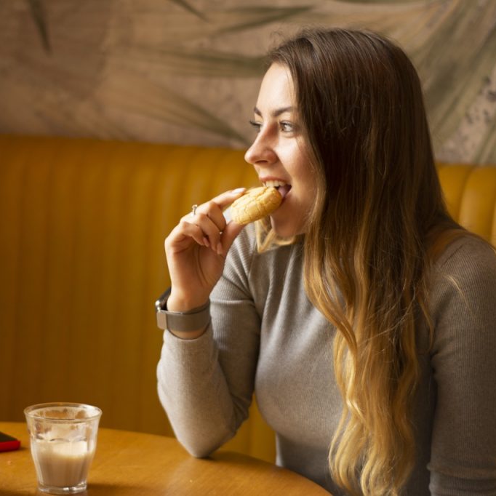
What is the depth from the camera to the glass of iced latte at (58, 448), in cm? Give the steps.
Opposite edges: (62, 402), (62, 494)
Real span across the view ≈ 13.1 cm
Span in pixels = 494 - 402 = 92 px
Focal length ≈ 880 px
Distance = focal length * real span / span in pixels = 880 * 13.1 / 92 = 125.3 cm
